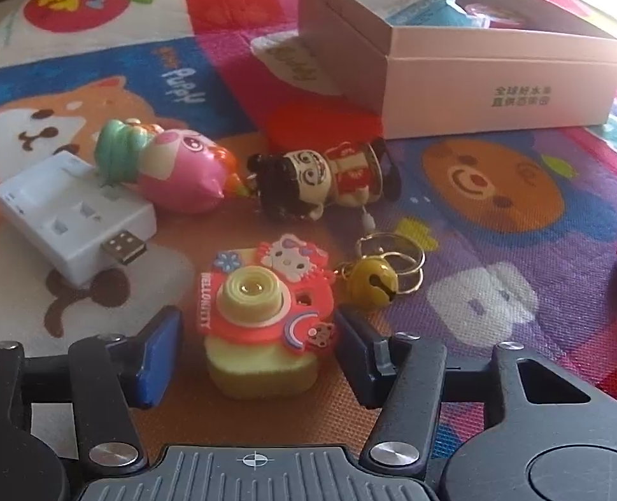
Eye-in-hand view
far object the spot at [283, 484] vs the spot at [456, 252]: the spot at [456, 252]
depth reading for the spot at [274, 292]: 14 cm
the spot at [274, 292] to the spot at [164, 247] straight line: 8 cm
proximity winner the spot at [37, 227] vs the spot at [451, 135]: the spot at [37, 227]
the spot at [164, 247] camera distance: 20 cm
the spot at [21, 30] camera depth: 35 cm
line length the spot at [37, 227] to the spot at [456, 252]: 18 cm
